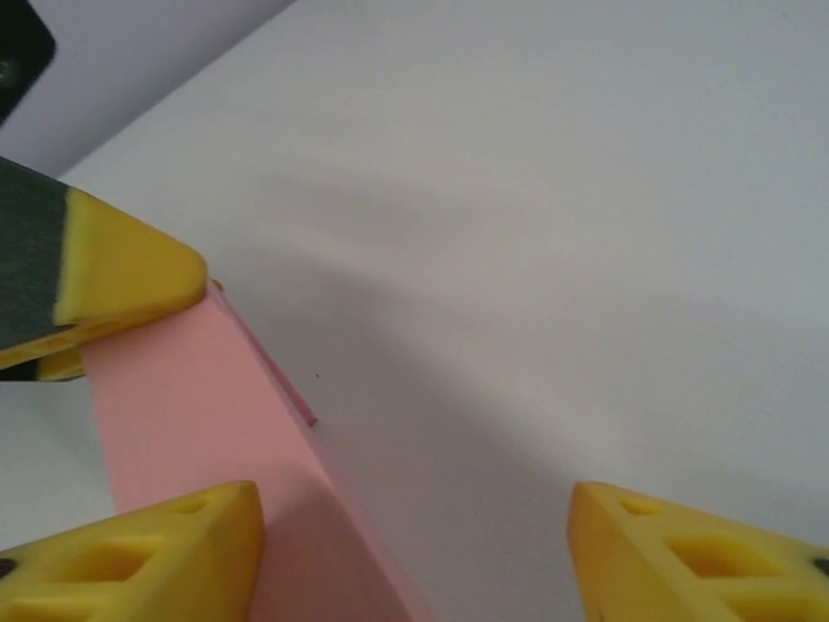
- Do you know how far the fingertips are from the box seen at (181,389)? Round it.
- ~7 cm
